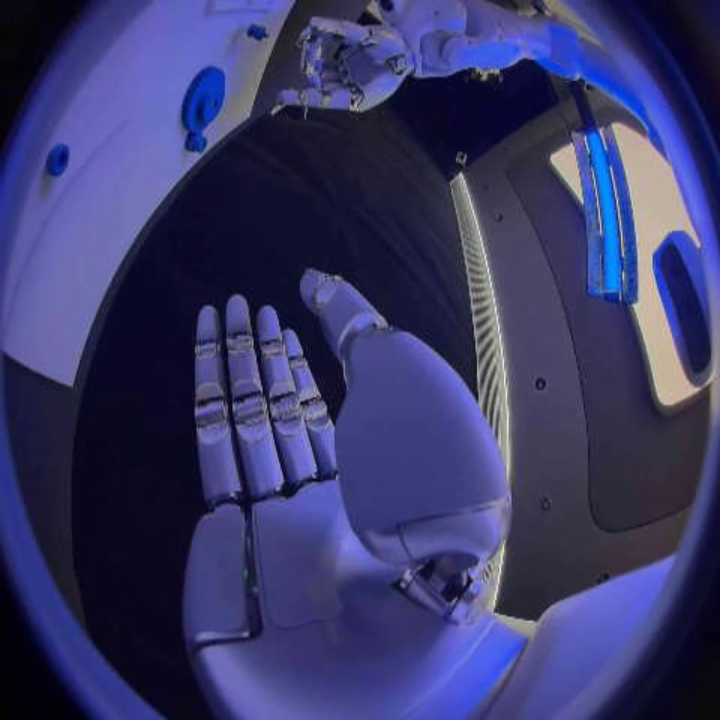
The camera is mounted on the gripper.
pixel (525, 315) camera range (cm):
135
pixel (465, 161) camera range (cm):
191
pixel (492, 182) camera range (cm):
164
